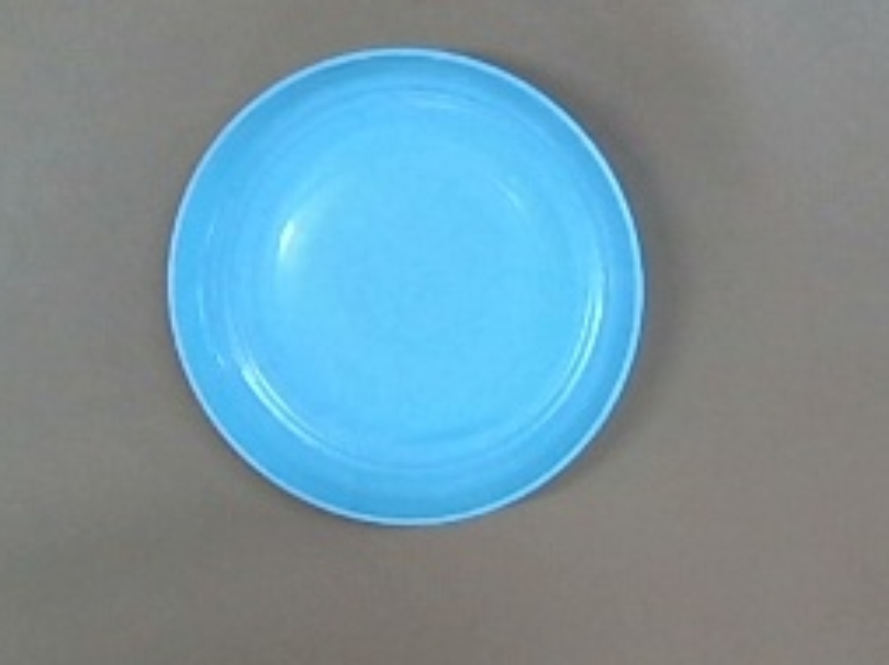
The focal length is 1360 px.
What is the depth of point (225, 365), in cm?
57.4
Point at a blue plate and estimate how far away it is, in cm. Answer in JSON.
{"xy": [404, 267], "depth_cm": 57.6}
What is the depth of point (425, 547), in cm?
59.9
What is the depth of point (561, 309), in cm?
57.5
